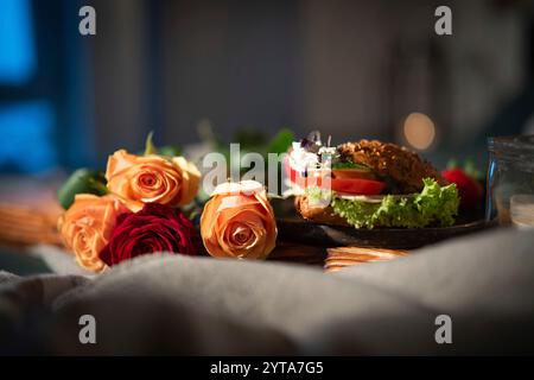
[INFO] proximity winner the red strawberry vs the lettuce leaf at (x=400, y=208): lettuce leaf
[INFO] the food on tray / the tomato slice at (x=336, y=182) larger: food on tray
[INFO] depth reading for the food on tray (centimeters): 78.9
